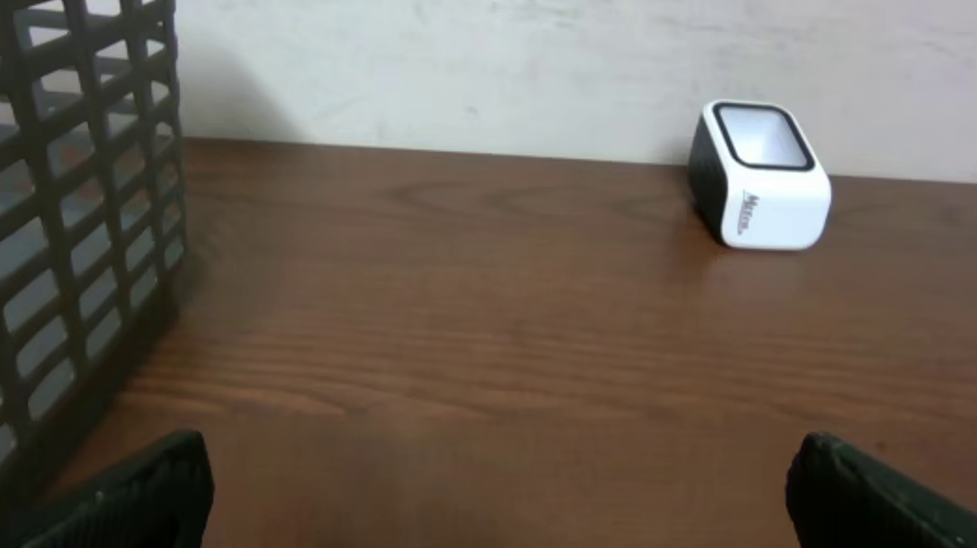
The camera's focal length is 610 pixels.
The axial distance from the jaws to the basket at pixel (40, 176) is 13 centimetres.
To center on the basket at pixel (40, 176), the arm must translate left.
